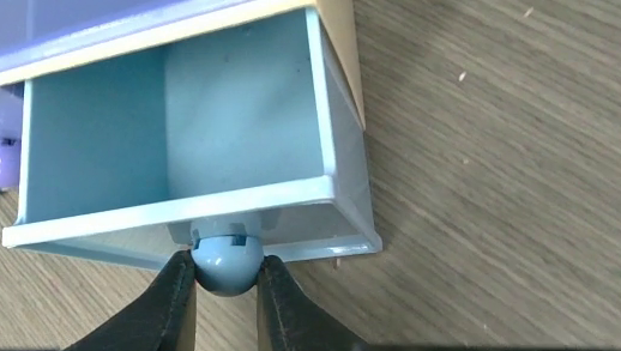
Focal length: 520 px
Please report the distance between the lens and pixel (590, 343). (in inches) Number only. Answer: 5.8
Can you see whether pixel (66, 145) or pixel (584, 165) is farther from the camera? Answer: pixel (584, 165)
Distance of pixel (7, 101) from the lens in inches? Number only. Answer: 5.0
